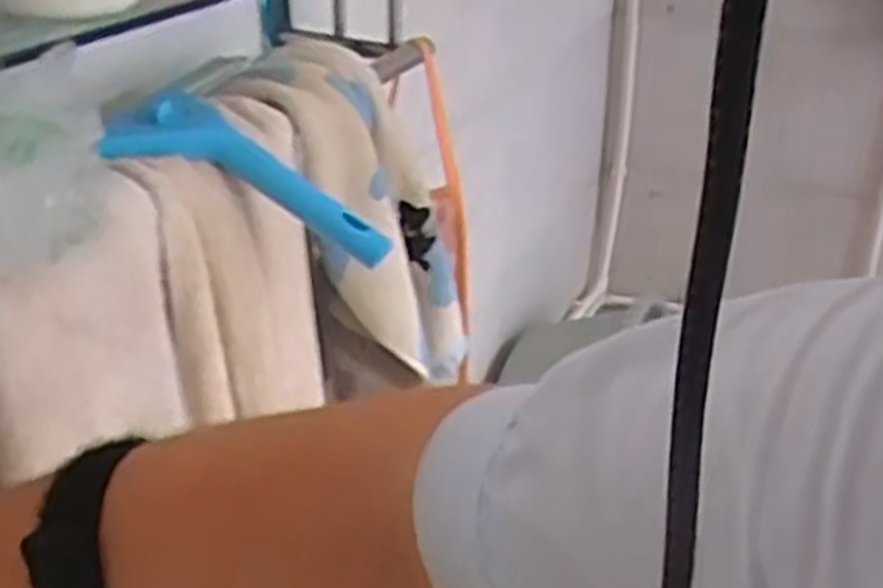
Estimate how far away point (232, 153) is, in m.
0.582
